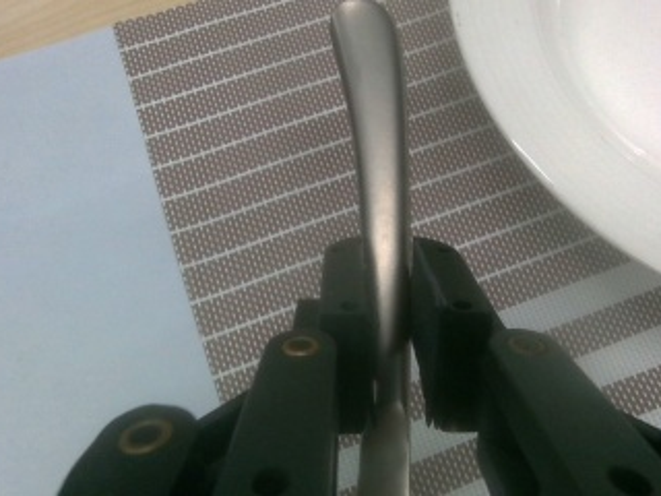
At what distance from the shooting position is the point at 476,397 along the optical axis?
0.08 metres

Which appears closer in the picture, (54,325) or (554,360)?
(554,360)

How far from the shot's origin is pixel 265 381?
6.4 cm

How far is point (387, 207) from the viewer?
9.2 centimetres

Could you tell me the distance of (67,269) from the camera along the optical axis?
15.3cm

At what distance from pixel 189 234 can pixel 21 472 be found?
89 mm

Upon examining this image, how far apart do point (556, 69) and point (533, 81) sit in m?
0.02

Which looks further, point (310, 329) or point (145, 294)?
point (145, 294)

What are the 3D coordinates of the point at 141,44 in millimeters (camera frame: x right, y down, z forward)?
(-71, -77, 169)

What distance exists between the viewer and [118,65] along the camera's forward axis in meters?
0.17

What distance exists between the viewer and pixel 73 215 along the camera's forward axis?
0.16 meters

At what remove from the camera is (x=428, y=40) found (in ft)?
0.55

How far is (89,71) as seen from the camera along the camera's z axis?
0.17m

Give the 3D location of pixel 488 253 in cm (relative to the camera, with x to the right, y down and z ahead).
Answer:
(5.3, 0.2, 14.9)

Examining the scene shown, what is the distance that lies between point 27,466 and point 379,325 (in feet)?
0.42

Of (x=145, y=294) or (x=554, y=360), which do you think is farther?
(x=145, y=294)

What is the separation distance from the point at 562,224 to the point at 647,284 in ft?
0.11

